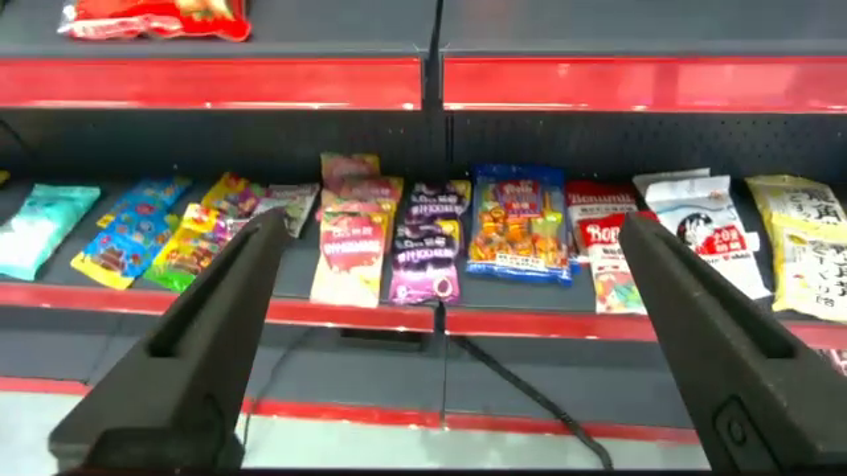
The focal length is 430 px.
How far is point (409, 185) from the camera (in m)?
0.811
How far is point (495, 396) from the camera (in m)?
0.968
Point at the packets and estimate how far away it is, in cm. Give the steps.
Position in the image: (424, 238)
Endpoints: (395, 237), (462, 245)
Span in pixels = √((462 - 395)² + (245 - 237)²) = 67 px
Actual span ≈ 11.3 cm
Distance from the camera = focal length · actual span / span in pixels = 430 · 11.3 / 67 = 72.5 cm
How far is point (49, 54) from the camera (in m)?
0.371
